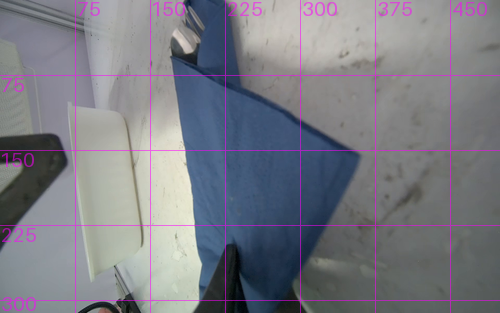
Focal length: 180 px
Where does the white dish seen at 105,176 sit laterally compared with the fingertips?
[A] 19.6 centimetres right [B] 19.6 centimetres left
B

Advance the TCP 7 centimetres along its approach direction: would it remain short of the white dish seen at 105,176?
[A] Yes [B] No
A

